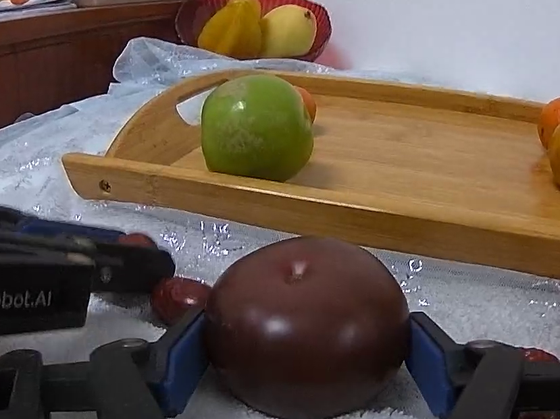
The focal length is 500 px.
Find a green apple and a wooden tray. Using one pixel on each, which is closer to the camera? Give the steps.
Green apple: at (255, 124), depth ~ 22.8 cm
Wooden tray: at (413, 170), depth ~ 28.6 cm
Comparison: 22.8 < 28.6
Closer to the camera: green apple
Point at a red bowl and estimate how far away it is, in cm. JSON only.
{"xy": [196, 11], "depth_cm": 66.7}
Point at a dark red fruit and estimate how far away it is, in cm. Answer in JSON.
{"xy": [173, 295], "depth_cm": 16.6}
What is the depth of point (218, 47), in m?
0.595
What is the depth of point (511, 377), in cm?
8.1
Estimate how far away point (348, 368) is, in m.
0.114
